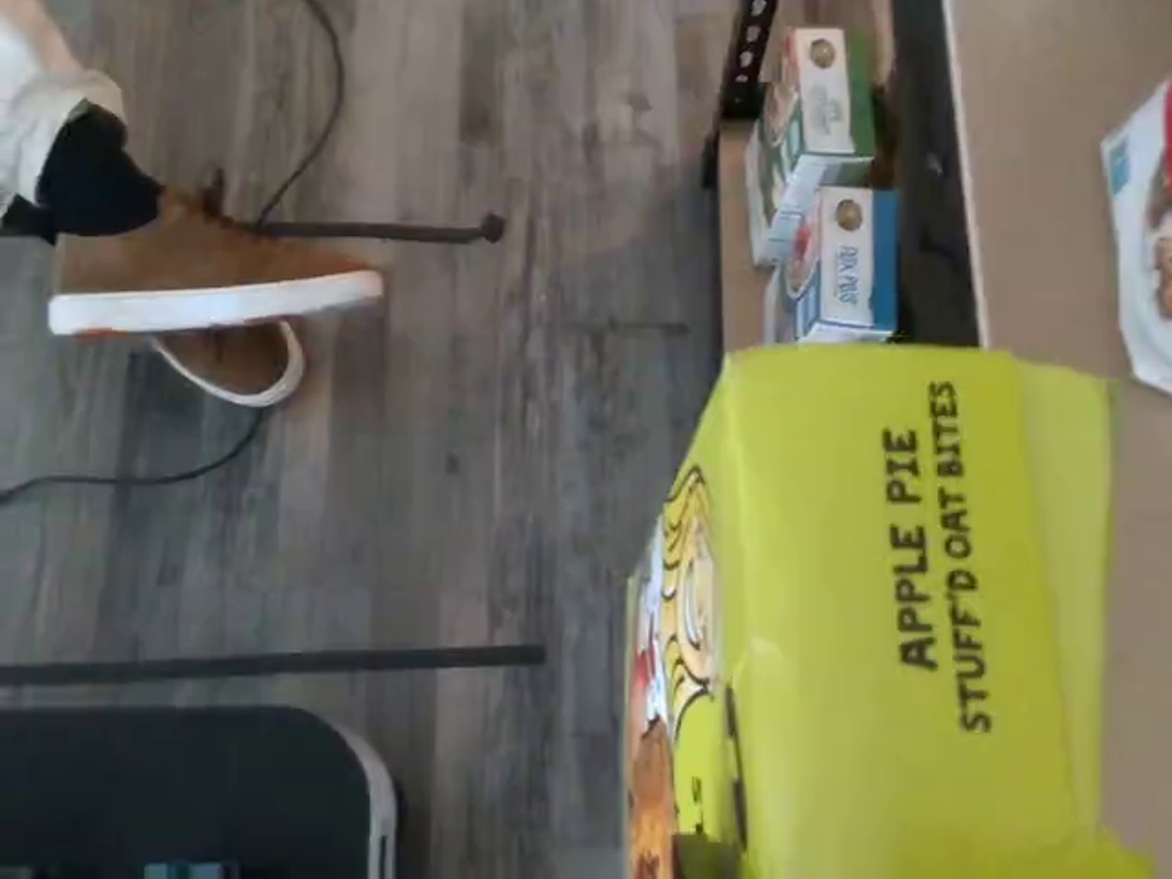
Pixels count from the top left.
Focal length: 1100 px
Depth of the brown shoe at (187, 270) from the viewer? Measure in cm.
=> 99.7 cm
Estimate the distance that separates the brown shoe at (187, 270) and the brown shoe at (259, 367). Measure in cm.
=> 14.3 cm
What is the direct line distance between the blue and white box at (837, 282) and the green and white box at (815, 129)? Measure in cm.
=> 14.3 cm
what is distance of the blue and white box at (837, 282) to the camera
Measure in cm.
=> 88.8 cm
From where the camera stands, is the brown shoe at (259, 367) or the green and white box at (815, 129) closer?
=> the green and white box
